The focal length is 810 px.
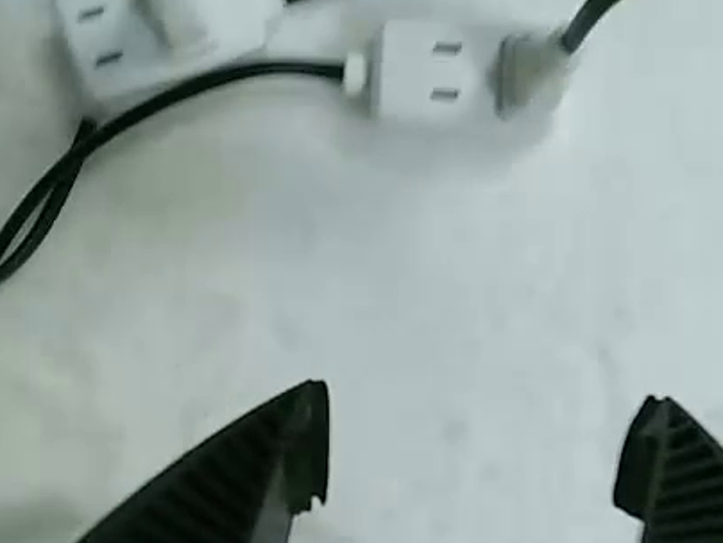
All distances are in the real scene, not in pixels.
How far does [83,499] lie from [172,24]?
13.2 cm

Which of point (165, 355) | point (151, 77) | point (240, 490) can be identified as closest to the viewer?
point (240, 490)

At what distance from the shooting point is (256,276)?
22.5 centimetres

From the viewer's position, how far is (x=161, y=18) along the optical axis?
0.195 meters

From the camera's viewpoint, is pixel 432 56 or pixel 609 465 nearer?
pixel 432 56

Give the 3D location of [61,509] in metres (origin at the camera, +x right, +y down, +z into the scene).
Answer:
(-0.085, 0.068, 0.230)

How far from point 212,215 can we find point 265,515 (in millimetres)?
131

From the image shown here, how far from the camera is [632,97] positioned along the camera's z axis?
0.225 metres

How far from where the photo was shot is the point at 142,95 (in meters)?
0.209

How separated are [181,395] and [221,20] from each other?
0.332 ft

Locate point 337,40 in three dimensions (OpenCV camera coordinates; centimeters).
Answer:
(-0.7, -6.2, 22.1)

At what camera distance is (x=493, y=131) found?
0.225m

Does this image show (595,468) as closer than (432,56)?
No

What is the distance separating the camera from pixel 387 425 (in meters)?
0.230

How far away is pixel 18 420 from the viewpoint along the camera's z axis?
0.227 m

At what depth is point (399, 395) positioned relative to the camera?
0.752ft

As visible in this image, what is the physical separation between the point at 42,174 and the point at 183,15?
0.064 metres
